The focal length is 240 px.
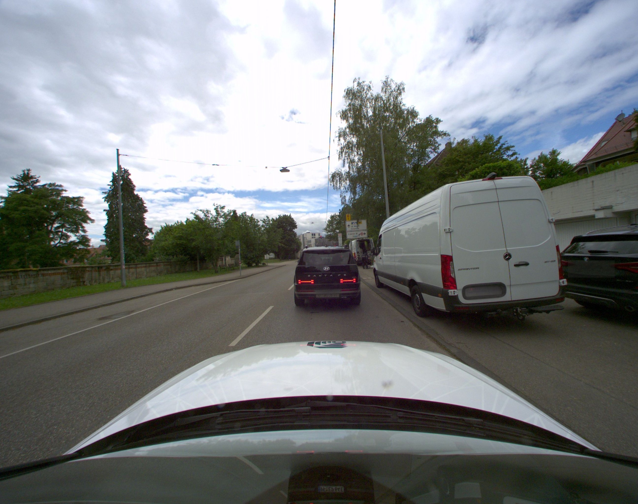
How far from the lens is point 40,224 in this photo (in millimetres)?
37038

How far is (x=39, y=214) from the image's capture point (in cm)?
3375

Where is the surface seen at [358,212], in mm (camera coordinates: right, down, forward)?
(3331, -3587, 22437)

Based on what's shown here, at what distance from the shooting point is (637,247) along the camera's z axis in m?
3.68

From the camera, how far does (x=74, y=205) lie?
132ft

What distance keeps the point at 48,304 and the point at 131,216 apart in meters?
43.5

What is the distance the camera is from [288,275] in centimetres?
1651

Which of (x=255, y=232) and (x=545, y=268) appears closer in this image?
(x=545, y=268)

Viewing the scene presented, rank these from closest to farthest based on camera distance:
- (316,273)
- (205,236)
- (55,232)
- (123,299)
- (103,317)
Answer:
(316,273) < (103,317) < (123,299) < (205,236) < (55,232)

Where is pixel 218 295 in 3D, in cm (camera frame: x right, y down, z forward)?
(-436, 185, 991)

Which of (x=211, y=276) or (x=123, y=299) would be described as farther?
(x=211, y=276)

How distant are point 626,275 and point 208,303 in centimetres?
972

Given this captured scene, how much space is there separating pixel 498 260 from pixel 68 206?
5819cm

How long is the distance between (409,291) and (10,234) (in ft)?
179

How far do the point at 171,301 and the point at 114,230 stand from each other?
153 ft

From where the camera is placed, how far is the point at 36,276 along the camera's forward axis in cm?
1254

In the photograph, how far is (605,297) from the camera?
13.0ft

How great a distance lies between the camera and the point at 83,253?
44.5 metres

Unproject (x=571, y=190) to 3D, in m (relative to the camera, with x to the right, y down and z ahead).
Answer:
(9.27, -2.20, 8.93)

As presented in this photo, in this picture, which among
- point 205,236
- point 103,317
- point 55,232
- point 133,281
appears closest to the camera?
point 103,317

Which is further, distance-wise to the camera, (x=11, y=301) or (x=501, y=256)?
(x=11, y=301)

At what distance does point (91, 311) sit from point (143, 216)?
45.6 m

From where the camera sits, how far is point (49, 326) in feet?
21.6
